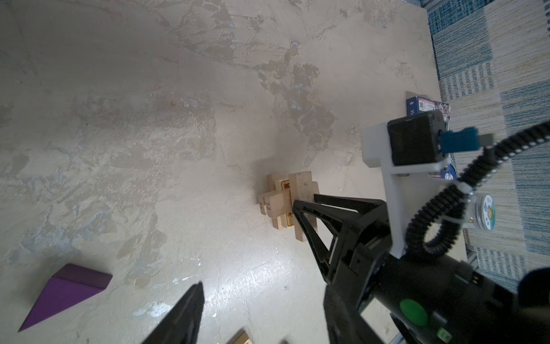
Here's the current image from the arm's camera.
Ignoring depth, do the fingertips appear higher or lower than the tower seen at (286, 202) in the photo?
lower
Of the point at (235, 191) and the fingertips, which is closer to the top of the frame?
the point at (235, 191)
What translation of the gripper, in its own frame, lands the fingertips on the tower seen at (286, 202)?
29 millimeters to the right, 54 millimeters down, 129 millimeters forward
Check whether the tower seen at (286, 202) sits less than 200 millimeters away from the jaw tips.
yes
